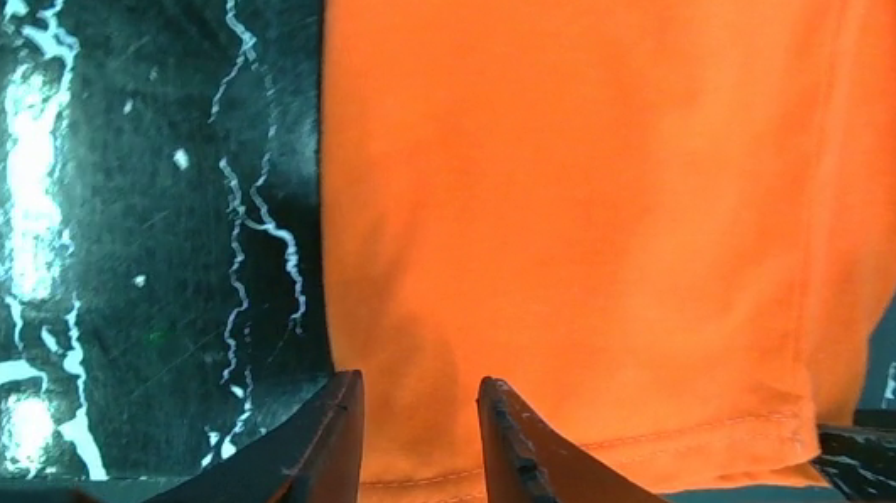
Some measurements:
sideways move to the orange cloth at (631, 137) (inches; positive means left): -2.1
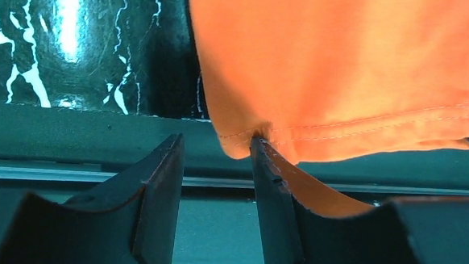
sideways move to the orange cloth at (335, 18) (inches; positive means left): -2.1
